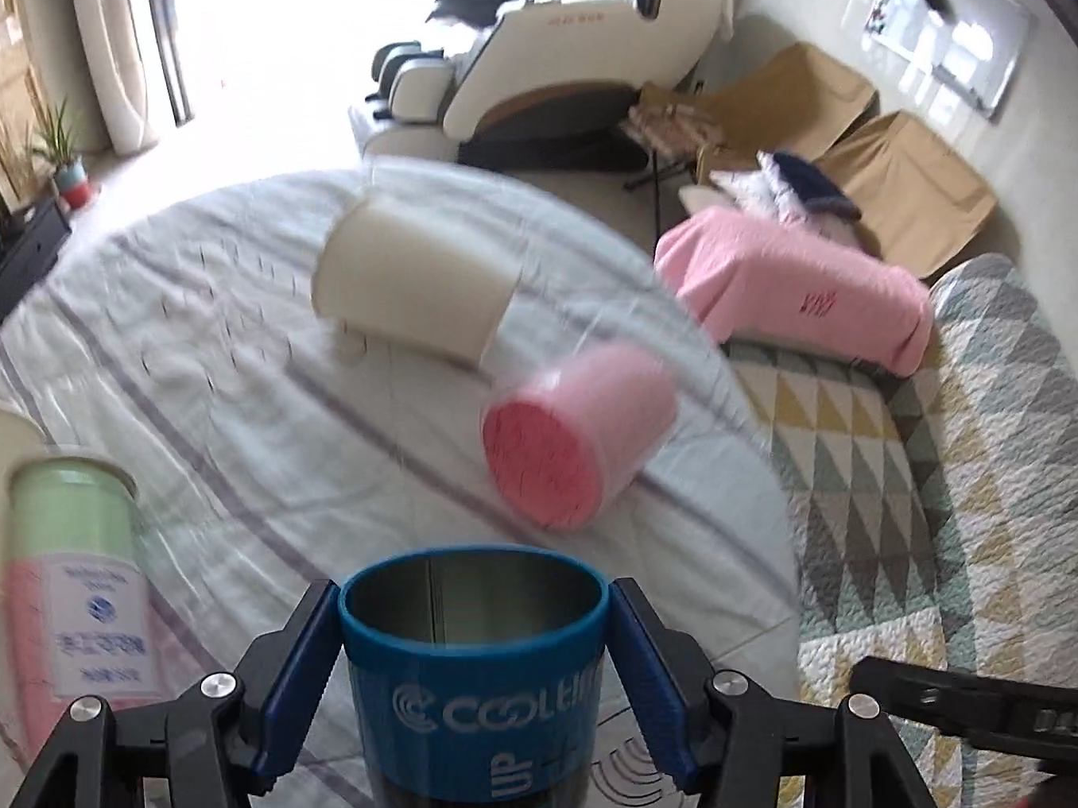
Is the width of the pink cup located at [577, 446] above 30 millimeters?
yes
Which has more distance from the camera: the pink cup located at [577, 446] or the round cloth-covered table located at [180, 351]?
the round cloth-covered table
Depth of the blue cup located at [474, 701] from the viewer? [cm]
about 8.3 centimeters
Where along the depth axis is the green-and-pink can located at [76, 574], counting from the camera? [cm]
about 12.8 centimeters
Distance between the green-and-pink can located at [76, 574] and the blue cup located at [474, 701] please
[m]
about 0.147 meters
